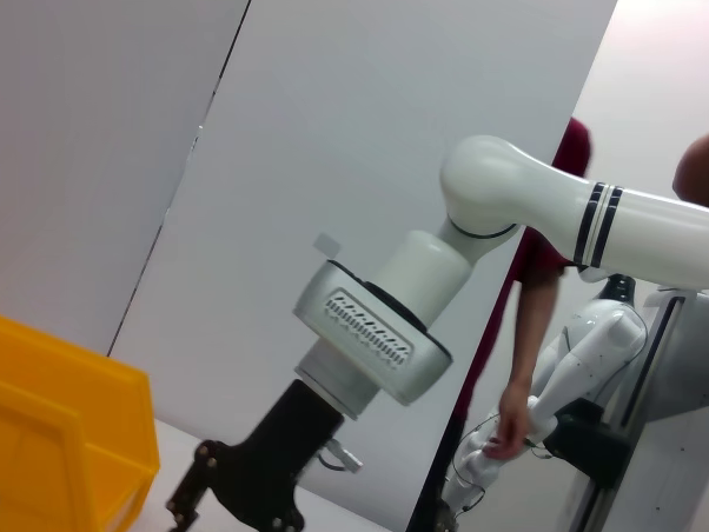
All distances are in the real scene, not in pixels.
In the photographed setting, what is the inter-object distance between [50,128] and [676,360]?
163.9 cm

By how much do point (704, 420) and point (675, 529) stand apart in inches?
11.39

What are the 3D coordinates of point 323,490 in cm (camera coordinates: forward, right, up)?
(82.4, -3.6, -25.7)

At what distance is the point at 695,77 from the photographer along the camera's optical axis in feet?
8.282

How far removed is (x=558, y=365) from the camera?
6.285 feet

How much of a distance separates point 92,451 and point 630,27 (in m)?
2.537

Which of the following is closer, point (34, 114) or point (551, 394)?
point (34, 114)

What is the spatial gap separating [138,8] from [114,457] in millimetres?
536

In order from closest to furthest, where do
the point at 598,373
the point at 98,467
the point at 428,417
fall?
the point at 98,467 → the point at 428,417 → the point at 598,373

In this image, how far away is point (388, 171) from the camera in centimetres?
84.3

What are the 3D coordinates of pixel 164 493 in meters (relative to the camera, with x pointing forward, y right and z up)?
(0.643, -0.170, -0.204)

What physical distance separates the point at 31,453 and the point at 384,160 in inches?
21.71

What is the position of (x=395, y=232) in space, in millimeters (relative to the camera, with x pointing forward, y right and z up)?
(836, 47, 39)

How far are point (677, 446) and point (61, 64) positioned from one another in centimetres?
172.3

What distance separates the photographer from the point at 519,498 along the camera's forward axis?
7.172 ft

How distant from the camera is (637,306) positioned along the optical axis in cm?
213.5

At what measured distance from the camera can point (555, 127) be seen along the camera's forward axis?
2.742 ft

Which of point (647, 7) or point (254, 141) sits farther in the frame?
point (647, 7)

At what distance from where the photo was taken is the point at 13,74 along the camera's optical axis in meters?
0.855

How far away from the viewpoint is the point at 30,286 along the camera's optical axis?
0.855 metres

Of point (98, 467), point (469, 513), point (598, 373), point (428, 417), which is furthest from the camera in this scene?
point (469, 513)

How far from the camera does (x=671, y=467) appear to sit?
188.7 centimetres

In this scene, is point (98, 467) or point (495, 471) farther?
point (495, 471)
